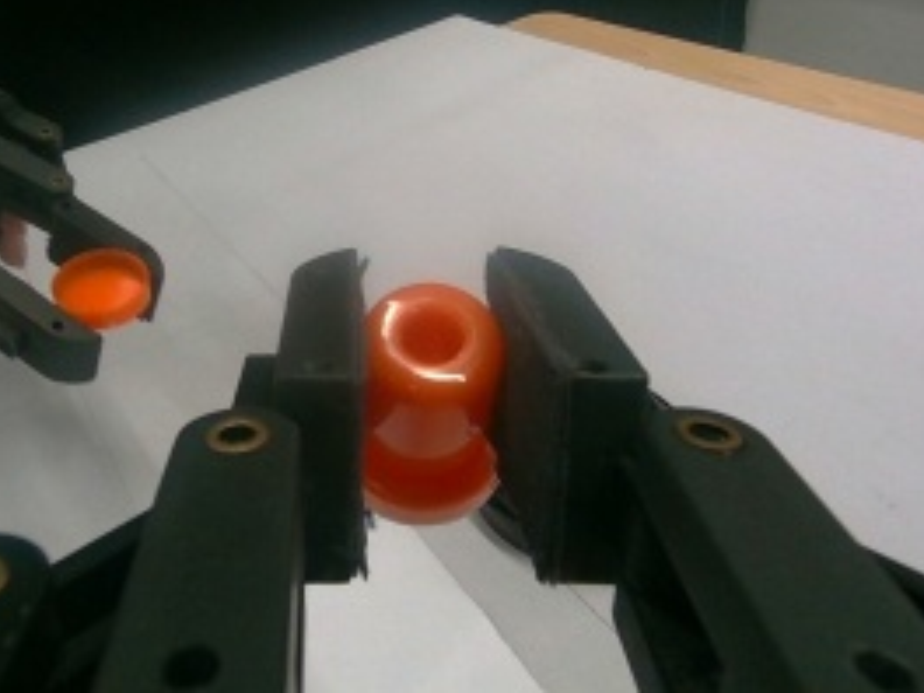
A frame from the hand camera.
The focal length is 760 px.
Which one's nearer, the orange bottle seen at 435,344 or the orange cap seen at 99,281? the orange bottle
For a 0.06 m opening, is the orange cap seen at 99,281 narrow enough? yep
